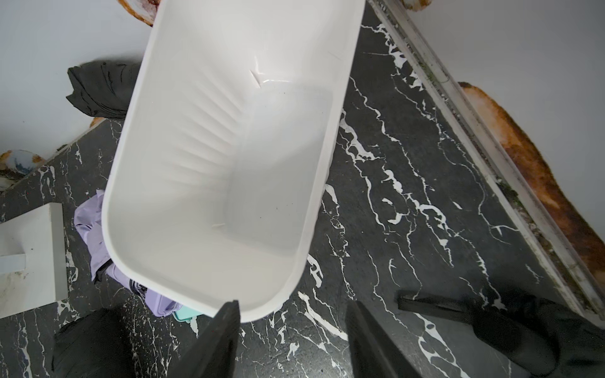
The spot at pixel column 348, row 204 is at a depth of 10.1in.
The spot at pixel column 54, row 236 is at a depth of 13.7in.
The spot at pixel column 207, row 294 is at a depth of 5.8in.
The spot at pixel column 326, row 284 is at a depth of 9.9in.
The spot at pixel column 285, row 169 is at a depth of 11.0in.
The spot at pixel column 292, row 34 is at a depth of 8.8in.
